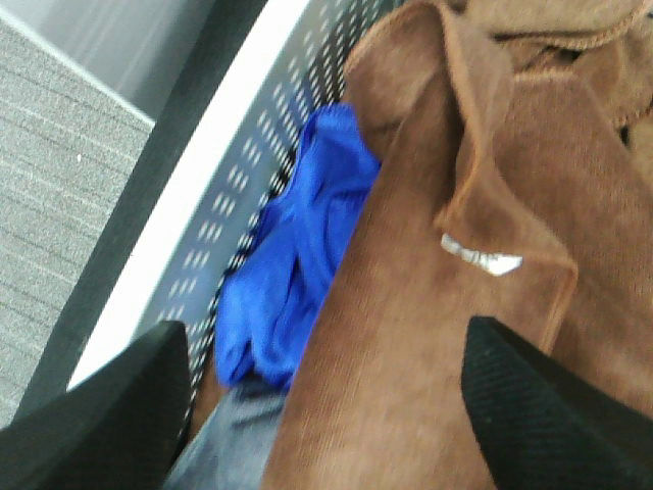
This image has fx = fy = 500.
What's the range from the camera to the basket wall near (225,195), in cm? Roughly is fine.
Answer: 17 cm, roughly.
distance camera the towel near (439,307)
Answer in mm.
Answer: Somewhere near 203 mm.
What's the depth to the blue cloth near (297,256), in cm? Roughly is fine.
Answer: Its depth is about 23 cm.
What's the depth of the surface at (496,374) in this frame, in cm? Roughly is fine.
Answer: Approximately 10 cm.
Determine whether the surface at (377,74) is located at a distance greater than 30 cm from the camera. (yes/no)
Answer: no
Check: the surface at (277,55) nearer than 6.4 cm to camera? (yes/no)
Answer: no
